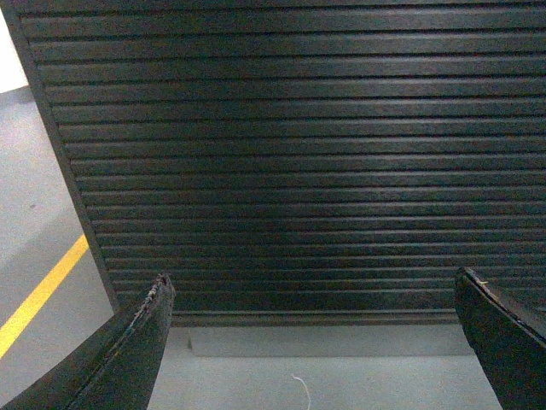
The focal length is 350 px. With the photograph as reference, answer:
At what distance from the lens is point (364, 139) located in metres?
0.41

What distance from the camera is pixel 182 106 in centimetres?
38.9

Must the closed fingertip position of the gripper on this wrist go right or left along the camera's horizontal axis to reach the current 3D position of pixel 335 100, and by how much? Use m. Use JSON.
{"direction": "right", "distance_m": 0.054}

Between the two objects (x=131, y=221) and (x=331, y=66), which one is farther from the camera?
(x=131, y=221)

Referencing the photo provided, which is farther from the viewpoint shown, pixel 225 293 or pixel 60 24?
pixel 225 293

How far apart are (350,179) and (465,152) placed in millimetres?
143

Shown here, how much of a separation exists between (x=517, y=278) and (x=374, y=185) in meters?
0.26

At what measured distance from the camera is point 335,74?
1.205ft

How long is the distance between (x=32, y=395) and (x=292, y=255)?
1.270 feet

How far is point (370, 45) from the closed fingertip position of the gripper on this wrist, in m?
0.34

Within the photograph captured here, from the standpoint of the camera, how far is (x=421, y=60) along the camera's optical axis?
0.36 metres

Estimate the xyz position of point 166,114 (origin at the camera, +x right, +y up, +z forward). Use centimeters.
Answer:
(-12.9, 11.2, 39.3)

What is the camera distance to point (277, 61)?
14.67 inches

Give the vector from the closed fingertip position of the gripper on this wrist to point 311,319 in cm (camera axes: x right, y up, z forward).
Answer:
(4.6, -16.1, 48.9)

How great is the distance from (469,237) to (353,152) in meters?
0.20

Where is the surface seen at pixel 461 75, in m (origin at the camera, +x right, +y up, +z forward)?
(0.195, 0.148, 0.367)

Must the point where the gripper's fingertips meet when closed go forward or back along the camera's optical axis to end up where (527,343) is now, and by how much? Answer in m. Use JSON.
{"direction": "back", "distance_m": 0.029}

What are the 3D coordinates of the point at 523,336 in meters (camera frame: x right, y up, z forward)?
(0.052, -0.026, 0.073)

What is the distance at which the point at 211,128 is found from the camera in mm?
402

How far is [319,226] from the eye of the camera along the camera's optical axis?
0.44 m

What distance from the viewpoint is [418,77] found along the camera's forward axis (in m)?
0.37

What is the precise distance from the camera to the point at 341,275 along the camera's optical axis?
0.49 m

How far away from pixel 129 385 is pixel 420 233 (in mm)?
413

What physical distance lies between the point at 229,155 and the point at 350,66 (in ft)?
0.55
